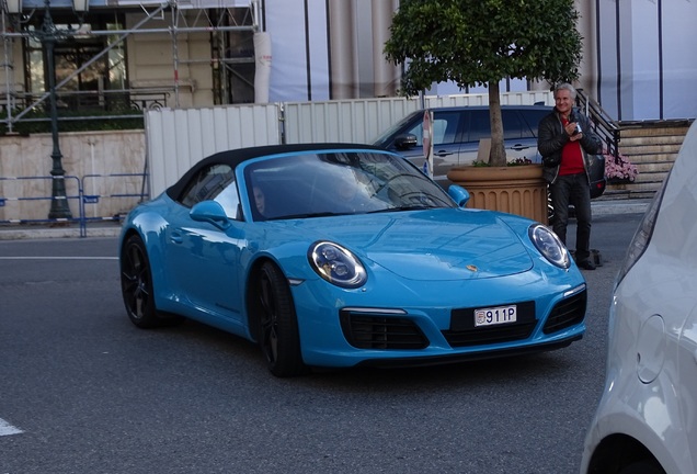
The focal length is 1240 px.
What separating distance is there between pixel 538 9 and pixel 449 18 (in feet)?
3.02

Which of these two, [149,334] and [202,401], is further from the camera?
[149,334]

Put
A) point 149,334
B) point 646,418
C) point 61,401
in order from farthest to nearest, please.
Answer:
point 149,334
point 61,401
point 646,418

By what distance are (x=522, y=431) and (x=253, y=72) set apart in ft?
69.3

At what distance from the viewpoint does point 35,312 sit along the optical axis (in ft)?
34.5

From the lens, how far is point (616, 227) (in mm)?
17578

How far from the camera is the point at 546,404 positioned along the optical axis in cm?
632

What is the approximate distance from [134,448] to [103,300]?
5.54 metres

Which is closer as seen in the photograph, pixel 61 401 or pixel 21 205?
pixel 61 401

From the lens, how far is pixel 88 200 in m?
22.0

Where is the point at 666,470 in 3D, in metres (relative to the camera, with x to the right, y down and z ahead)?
(0.72, 0.53, 2.80)

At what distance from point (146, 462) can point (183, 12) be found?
21189mm

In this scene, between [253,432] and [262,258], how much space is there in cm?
146

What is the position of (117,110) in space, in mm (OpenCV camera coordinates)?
(-4493, -2465, 24141)

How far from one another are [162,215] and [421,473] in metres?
4.25

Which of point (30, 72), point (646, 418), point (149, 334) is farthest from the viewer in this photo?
point (30, 72)

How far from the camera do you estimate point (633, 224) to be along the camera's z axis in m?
18.1

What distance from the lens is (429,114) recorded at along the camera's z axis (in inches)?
547

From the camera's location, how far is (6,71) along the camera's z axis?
24.6 m

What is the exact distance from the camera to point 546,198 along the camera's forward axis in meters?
12.3

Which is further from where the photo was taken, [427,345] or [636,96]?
[636,96]

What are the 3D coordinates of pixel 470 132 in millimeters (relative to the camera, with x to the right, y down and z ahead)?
(1791, -1534, 18172)

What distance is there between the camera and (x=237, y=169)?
322 inches
